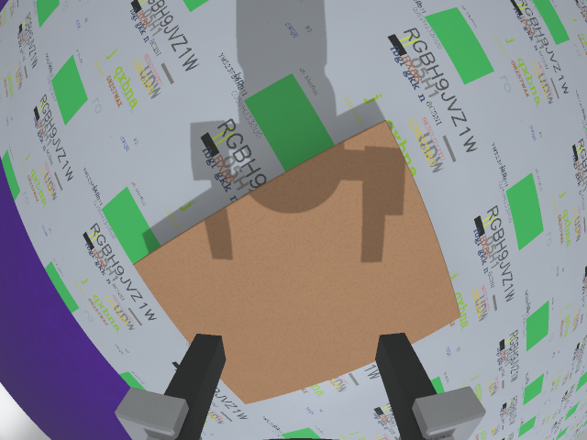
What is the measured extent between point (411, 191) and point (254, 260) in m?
0.106

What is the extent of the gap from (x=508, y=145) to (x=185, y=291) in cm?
27.1

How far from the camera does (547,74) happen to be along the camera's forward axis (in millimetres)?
143

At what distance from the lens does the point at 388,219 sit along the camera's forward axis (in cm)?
15.7

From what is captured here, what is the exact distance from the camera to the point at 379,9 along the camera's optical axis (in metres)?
0.147

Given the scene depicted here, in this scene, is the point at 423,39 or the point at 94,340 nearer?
the point at 423,39

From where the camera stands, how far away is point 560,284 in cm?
18.8

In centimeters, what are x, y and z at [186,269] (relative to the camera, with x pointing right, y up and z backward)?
(-7.2, -3.4, -17.1)

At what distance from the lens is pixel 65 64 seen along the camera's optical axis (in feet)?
0.529

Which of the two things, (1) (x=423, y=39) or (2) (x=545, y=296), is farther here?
(2) (x=545, y=296)

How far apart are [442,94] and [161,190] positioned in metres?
0.217

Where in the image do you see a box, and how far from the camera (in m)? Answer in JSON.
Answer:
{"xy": [309, 269], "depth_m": 0.167}

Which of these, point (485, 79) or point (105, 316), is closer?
point (485, 79)

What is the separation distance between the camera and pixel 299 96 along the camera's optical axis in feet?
0.545

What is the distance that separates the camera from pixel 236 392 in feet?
0.647

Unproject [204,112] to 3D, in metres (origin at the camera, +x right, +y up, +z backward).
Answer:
(-0.061, 0.075, -0.171)

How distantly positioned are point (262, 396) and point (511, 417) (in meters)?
0.400

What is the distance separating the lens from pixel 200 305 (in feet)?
0.582
